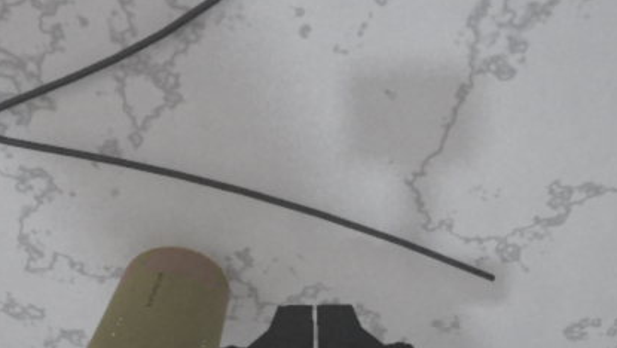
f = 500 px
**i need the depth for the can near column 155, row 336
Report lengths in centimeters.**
It's 19.6 centimeters away.

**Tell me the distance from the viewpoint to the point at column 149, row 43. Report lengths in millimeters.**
Close to 193 millimeters.

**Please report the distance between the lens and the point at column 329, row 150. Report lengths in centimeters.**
About 22.0 centimeters.

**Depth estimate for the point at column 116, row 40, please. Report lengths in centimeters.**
Its depth is about 19.6 centimeters.

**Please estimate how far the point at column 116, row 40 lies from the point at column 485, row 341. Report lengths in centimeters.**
24.0 centimeters

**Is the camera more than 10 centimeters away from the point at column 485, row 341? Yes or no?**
Yes.

